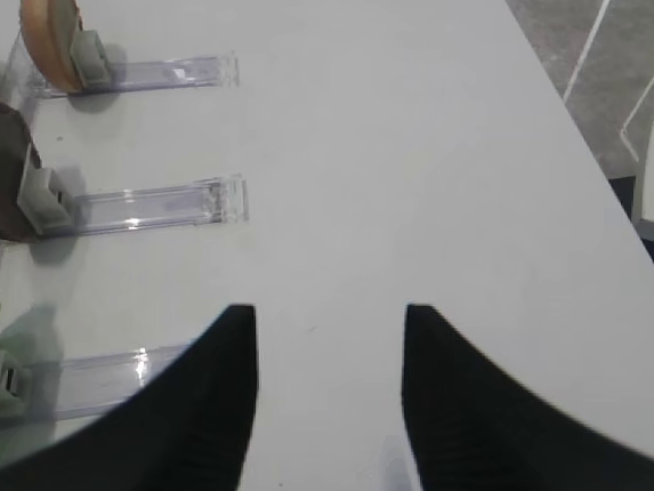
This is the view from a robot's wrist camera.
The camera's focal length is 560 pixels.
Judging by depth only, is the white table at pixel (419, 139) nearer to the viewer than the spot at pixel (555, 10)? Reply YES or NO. YES
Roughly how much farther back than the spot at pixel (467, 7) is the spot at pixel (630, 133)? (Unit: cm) Approx. 101.8 cm
